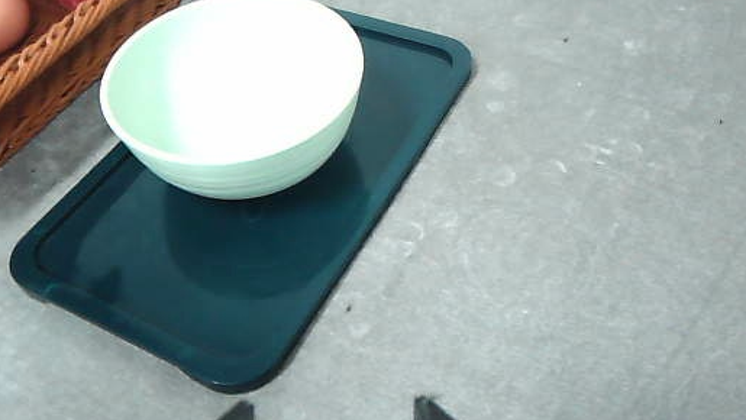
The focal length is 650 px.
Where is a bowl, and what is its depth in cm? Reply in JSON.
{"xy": [229, 94], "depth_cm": 38.6}
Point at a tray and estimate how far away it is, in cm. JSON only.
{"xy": [207, 283], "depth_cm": 33.1}
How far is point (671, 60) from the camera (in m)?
0.405
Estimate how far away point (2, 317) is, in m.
0.334
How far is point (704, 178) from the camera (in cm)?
34.9
